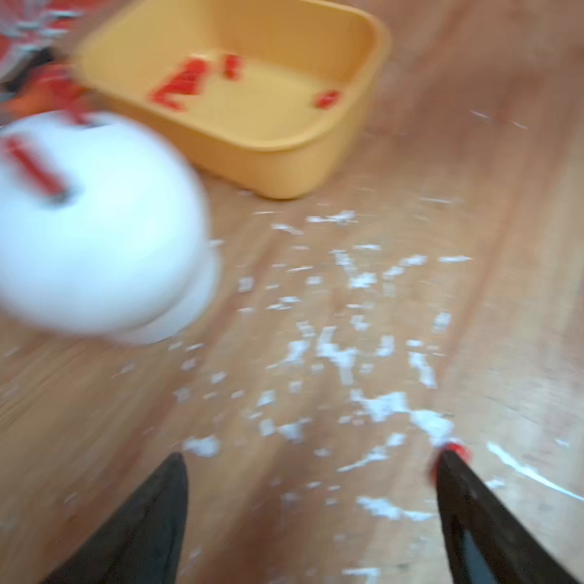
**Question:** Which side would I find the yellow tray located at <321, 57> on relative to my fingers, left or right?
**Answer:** right

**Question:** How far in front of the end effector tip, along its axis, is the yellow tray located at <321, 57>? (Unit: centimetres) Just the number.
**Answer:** 30.4

